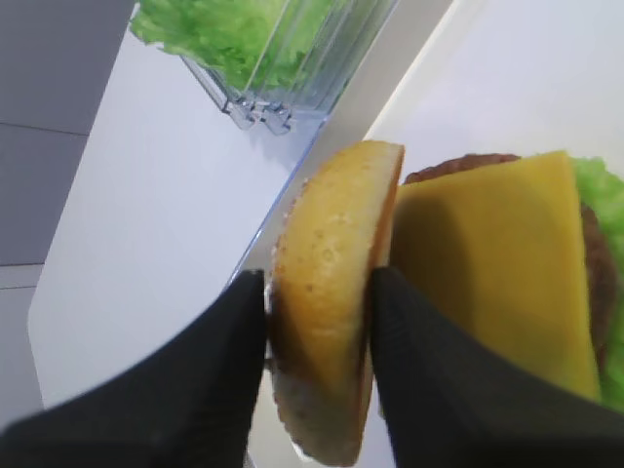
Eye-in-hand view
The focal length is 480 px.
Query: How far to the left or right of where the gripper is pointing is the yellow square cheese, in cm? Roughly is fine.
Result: 6 cm to the right
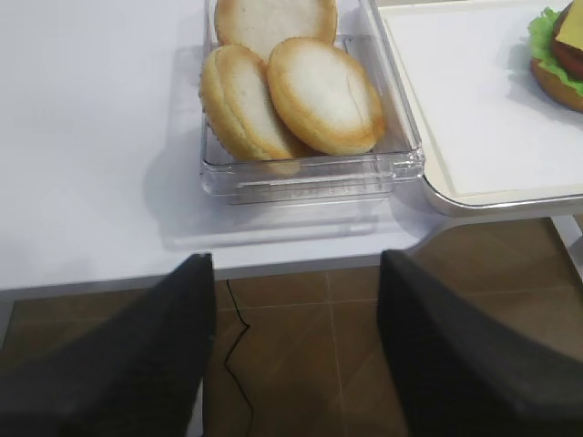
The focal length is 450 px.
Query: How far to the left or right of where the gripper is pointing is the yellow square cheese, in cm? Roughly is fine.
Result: 21 cm to the right
